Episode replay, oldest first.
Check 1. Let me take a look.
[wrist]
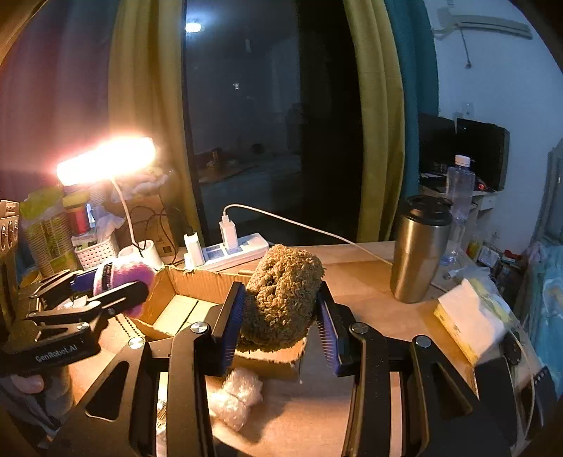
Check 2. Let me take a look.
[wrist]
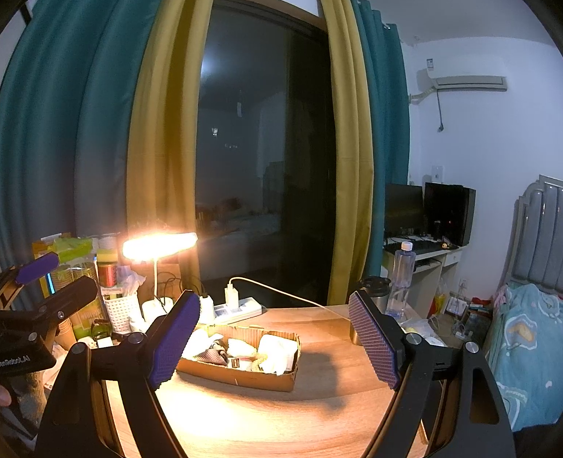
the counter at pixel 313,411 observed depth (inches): 12.0
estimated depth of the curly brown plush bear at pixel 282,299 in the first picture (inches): 3.9
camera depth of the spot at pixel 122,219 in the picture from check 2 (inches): 25.6
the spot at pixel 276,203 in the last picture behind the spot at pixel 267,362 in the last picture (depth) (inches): 29.1
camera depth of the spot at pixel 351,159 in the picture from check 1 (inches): 32.8
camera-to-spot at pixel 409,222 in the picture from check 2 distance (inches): 59.1
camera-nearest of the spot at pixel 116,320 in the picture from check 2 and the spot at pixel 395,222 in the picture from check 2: spot at pixel 116,320 in the picture from check 2
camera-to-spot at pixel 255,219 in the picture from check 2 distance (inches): 41.2
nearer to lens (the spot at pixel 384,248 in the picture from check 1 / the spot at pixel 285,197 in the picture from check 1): spot at pixel 384,248 in the picture from check 1
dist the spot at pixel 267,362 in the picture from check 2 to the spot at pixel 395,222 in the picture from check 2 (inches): 54.3
